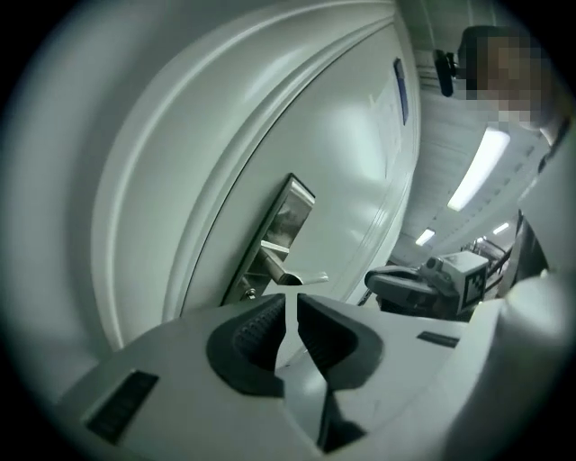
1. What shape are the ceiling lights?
They are long, narrow rectangles.
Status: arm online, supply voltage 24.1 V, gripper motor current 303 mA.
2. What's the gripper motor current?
303 mA
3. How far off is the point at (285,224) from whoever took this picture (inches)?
around 8.5 inches
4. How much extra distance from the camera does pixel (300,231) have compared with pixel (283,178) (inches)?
around 3.4 inches
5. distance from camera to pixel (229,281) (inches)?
around 7.7 inches
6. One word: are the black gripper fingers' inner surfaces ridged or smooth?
Ridged
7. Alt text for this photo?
A wide-angle view from a gripper with black fingers facing a pale door with a metal handle, with a person standing to the right.
